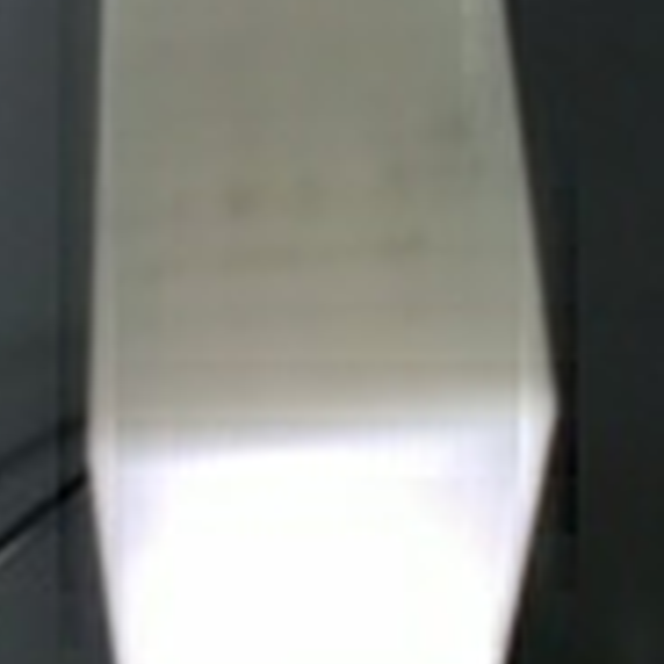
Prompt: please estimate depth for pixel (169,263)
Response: 3.1 inches

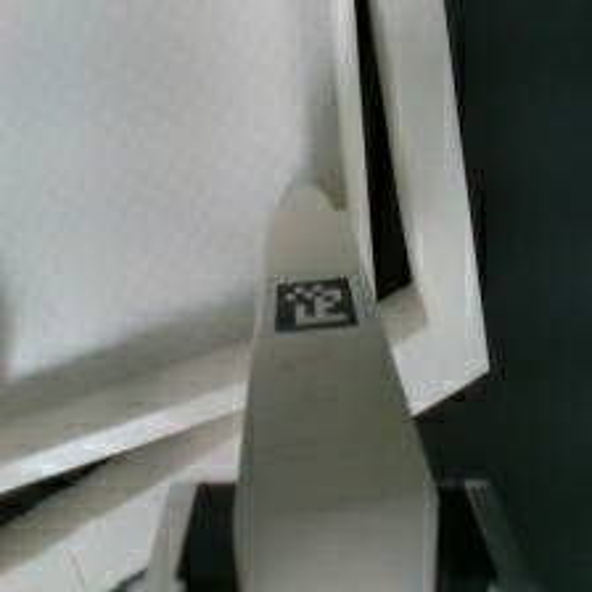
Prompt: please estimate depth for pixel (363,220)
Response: 6.8 inches

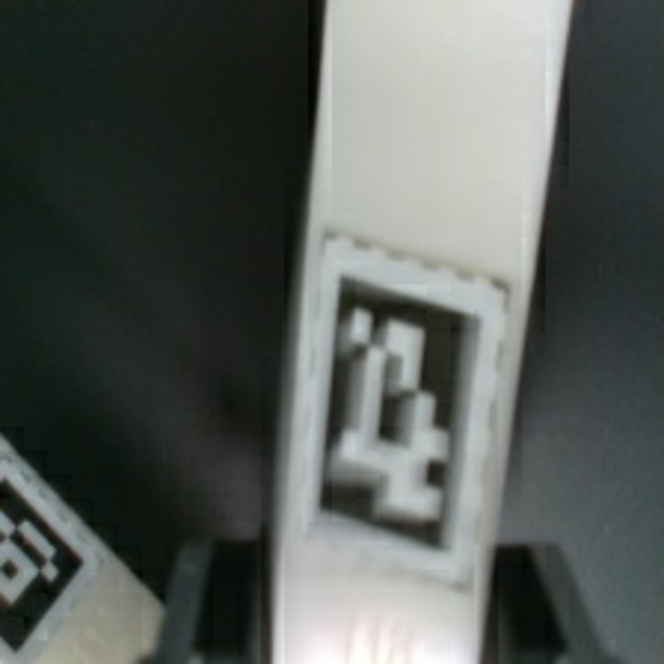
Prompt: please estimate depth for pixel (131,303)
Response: 3.8 inches

